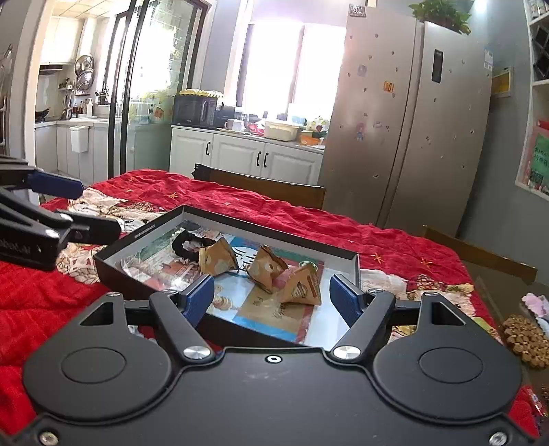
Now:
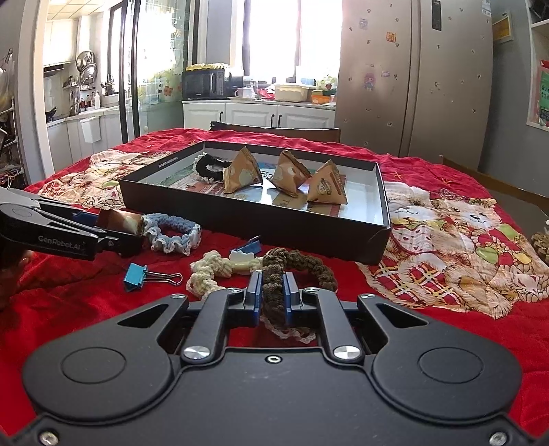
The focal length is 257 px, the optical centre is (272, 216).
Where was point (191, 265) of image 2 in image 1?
hidden
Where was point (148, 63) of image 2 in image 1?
[143, 81]
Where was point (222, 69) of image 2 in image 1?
[215, 98]
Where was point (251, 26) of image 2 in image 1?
[250, 57]
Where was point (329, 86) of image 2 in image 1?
[320, 128]
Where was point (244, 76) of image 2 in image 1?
[236, 107]
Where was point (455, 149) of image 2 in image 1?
[438, 205]
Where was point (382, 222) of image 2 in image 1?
hidden
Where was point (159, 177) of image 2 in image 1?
[134, 248]
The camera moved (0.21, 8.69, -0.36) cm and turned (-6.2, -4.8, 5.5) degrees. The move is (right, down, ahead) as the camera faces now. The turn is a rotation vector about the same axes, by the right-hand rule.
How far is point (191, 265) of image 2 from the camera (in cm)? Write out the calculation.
Same point in image 1: hidden, so can't triangulate
Estimated depth ≈ 19.1 cm
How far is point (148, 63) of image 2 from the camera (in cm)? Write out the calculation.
Same point in image 1: (143, 81)
Lens distortion: too large to triangulate
Estimated depth ≈ 166.7 cm
